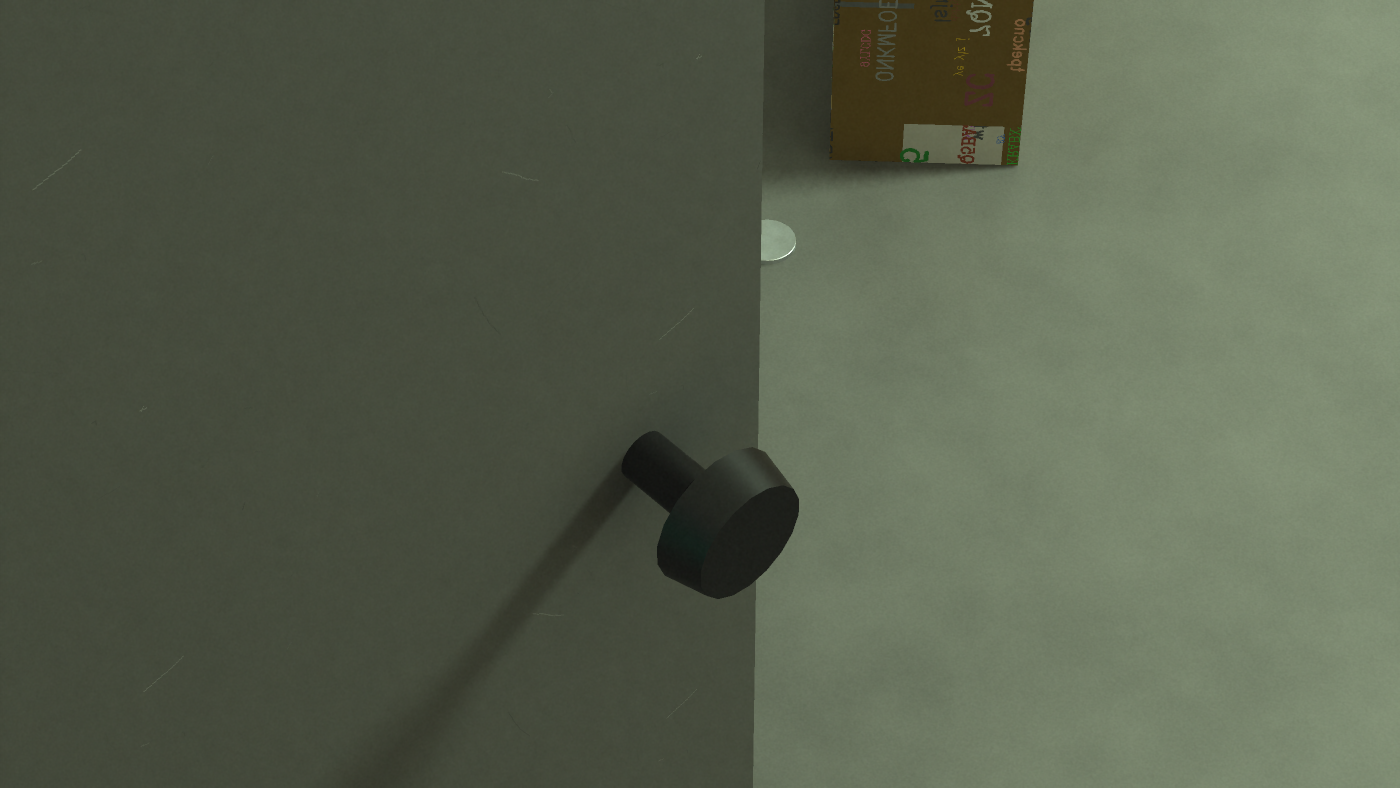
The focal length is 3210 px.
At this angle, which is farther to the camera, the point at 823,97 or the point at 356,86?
the point at 823,97

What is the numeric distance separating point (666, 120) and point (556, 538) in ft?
0.288

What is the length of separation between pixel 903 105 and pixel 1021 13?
0.172 feet

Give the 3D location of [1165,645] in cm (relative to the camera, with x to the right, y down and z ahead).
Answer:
(13.0, 7.0, 89.9)

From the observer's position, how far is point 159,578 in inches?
19.37

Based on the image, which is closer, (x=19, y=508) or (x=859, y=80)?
(x=19, y=508)

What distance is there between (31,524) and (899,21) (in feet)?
1.841

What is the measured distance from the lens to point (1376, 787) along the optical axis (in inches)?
34.13

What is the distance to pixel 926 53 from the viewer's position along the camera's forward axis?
3.260 ft

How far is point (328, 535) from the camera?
0.518 m

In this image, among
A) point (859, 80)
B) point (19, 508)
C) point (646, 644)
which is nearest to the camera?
point (19, 508)

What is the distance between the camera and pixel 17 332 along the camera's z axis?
1.435 feet

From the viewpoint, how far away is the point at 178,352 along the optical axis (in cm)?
46.4

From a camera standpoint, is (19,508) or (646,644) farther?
(646,644)

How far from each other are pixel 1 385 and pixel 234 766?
0.380ft

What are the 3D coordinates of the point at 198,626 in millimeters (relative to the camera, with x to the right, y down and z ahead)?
(-79, 37, 506)

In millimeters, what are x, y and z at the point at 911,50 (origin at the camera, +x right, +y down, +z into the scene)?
(65, -106, 993)

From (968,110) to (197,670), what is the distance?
541 mm

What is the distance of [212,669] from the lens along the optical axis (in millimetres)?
516

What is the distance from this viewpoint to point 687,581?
0.558 meters

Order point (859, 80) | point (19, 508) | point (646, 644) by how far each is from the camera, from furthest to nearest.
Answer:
1. point (859, 80)
2. point (646, 644)
3. point (19, 508)

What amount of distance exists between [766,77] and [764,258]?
0.085 meters

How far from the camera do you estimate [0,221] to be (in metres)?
0.423
